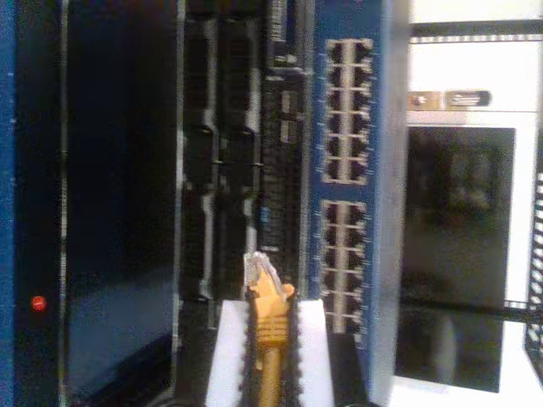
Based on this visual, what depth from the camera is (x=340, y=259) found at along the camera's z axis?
32.6cm

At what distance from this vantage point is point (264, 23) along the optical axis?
32.0 centimetres

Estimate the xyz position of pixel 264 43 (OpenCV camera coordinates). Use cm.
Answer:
(-0.8, -9.8, 32.0)

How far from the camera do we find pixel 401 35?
1.361ft

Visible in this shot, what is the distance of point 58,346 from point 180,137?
0.192 m

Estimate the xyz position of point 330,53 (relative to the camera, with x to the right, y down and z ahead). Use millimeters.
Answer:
(33, -92, 322)

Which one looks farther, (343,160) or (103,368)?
(103,368)

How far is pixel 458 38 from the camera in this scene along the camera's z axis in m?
0.950

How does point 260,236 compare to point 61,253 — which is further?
point 61,253

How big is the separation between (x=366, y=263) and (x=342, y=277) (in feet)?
0.060

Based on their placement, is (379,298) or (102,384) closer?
(379,298)

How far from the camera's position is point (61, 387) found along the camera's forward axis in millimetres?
394

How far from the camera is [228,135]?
32.8 cm

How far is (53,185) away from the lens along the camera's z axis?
0.388 metres

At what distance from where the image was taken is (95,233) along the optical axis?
0.432m

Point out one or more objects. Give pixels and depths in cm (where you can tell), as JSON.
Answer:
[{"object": "yellow-orange cable", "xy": [270, 331]}, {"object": "black rack panel", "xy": [280, 170], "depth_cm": 32.3}, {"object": "blue switch", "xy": [348, 170], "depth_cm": 32.2}]

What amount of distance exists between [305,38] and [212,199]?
11.7 cm

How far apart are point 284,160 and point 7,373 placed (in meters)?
0.266
